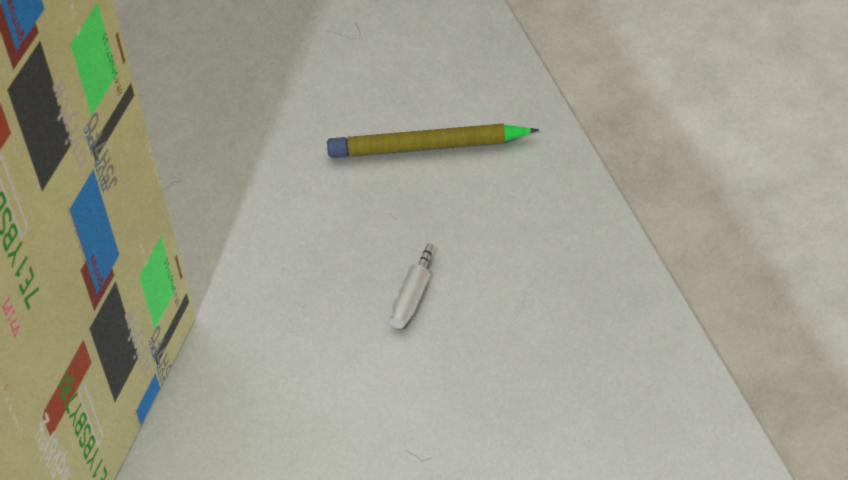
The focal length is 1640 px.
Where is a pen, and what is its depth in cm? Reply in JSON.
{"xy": [424, 139], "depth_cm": 66.7}
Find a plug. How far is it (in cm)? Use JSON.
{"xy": [411, 290], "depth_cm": 61.3}
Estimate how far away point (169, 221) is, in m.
0.579
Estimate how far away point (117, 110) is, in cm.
52.1
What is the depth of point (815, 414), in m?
1.321
